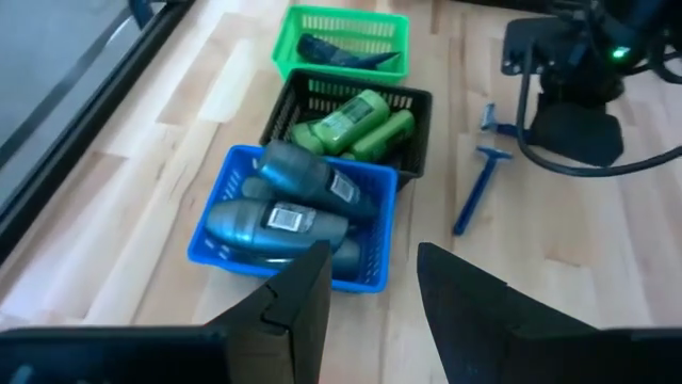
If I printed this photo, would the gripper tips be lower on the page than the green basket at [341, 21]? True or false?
True.

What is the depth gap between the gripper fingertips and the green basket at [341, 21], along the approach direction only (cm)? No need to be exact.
Around 39 centimetres to go.

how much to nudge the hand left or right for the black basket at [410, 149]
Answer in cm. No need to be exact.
Maybe 6 centimetres to the right.

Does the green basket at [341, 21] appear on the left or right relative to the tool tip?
Confirmed: left.

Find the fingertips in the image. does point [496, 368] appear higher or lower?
In the image, point [496, 368] appears lower than the fingertips.

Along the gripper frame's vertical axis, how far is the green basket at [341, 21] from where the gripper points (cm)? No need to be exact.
Go 11 centimetres up.

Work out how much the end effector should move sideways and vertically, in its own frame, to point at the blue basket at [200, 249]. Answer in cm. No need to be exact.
You'd move 12 centimetres to the left and 8 centimetres down.

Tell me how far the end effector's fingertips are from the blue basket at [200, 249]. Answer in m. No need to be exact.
0.20 metres in a straight line.

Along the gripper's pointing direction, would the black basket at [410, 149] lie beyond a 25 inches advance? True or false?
False.

